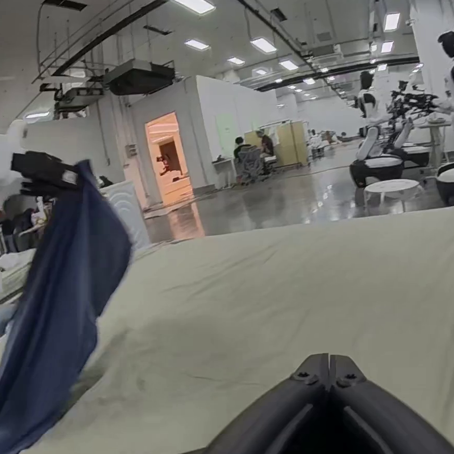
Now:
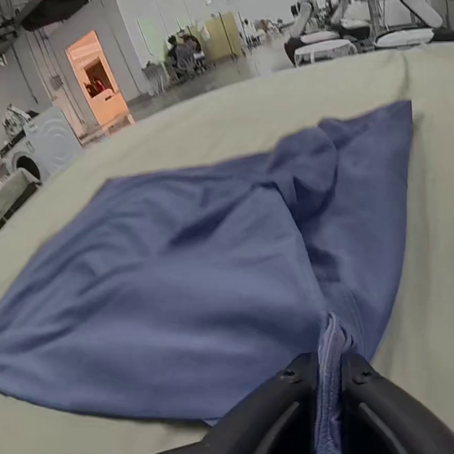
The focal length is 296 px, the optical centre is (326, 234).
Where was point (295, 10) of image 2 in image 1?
[363, 133]
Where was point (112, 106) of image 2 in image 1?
[178, 188]
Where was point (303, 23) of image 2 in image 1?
[369, 146]
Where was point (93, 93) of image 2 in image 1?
[162, 170]
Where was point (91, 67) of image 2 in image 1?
[165, 144]
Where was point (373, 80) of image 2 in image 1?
[451, 260]
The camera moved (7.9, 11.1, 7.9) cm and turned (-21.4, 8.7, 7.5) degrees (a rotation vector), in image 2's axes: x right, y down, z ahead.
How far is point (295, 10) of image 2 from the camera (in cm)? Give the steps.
Match in image 1: (363, 133)
Lens distortion: too large to triangulate
Depth ≈ 312.6 cm
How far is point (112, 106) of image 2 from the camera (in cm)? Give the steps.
Match in image 1: (178, 188)
Lens distortion: too large to triangulate
Depth ≈ 616.2 cm
